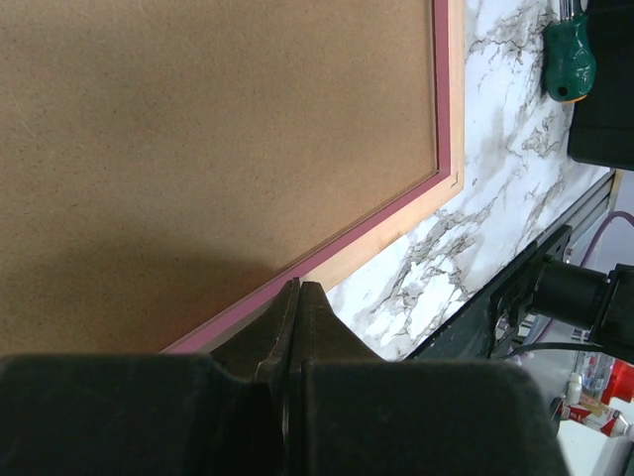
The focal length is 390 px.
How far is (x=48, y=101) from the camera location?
0.09 m

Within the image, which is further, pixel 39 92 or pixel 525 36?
pixel 525 36

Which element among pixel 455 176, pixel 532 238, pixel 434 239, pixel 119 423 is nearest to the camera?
pixel 119 423

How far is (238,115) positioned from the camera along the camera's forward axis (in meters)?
0.12

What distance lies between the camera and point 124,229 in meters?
0.11

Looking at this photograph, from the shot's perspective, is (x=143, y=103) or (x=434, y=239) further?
(x=434, y=239)

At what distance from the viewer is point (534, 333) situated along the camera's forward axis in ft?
1.61

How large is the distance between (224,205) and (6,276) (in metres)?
0.06

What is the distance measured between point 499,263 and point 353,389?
1.193ft

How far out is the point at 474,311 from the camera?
34.9cm

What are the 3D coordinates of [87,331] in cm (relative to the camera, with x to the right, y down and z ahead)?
(-6.7, 2.6, 11.1)

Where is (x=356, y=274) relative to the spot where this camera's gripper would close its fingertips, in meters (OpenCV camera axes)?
(0.026, -0.002, 0.063)

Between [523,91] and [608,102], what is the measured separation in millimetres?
128

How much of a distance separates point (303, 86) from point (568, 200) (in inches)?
17.38

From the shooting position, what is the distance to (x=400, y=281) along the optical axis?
24.7 centimetres

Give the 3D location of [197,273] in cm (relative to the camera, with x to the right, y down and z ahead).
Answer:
(-4.1, 1.0, 13.1)

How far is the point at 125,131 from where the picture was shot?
104mm

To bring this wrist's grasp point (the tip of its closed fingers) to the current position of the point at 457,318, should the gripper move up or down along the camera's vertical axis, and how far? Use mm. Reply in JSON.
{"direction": "down", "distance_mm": 46}

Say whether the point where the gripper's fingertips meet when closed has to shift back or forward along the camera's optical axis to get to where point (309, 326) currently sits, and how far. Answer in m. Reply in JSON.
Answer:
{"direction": "back", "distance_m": 0.052}

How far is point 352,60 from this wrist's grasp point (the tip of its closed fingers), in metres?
0.09

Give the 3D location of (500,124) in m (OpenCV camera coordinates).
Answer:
(0.134, -0.087, 0.285)

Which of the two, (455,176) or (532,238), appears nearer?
(455,176)

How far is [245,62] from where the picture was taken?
0.401 feet

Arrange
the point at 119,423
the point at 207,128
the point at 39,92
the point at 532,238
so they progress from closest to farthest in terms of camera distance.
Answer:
the point at 119,423
the point at 39,92
the point at 207,128
the point at 532,238

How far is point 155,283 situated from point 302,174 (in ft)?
0.22

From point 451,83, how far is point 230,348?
0.555ft

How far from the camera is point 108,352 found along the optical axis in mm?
117
